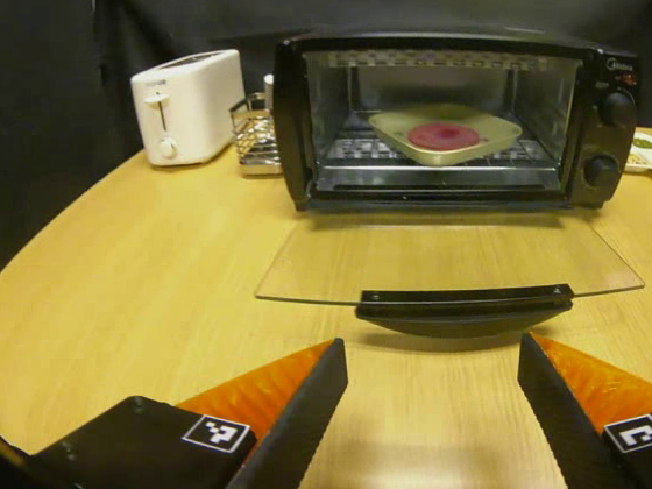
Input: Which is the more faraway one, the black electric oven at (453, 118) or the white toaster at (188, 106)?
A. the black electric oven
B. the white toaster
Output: B. the white toaster
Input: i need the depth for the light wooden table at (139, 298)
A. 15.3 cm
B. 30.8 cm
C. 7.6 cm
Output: B. 30.8 cm
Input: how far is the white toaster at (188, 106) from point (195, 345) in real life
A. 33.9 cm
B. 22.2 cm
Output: A. 33.9 cm
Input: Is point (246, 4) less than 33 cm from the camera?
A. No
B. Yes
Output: A. No
